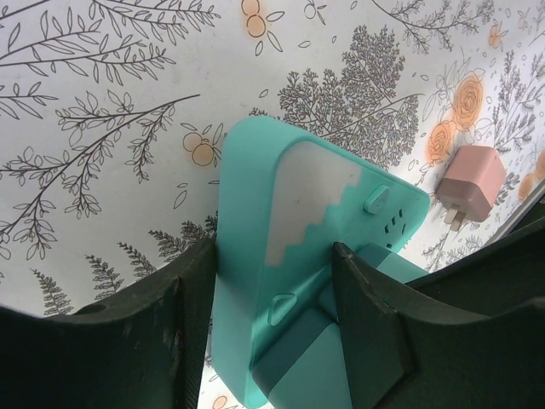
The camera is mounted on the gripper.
Horizontally, relative to the pink plug, is the teal socket strip left or right in the picture? left
Does the pink plug measure under 0.1 m across? (yes/no) yes
The pink plug stays put while the teal socket strip is moved to it. Is that move closer to the camera or farther from the camera? farther
